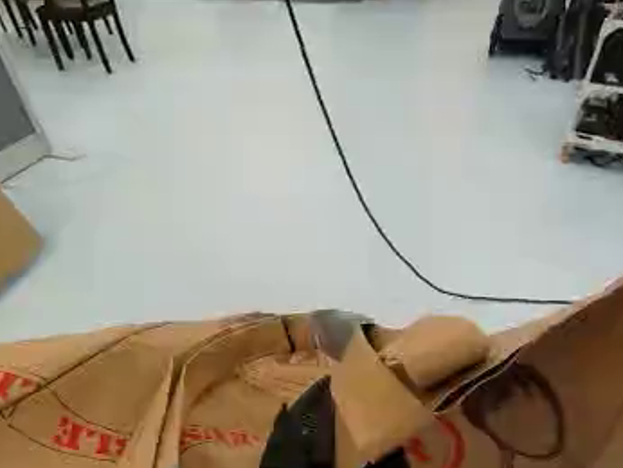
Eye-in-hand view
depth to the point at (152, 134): 283.6 cm
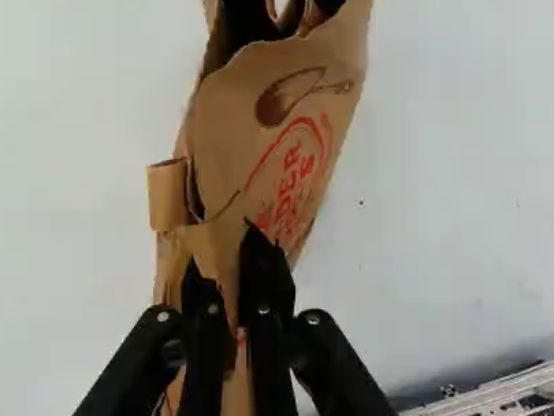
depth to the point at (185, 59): 38.7 cm
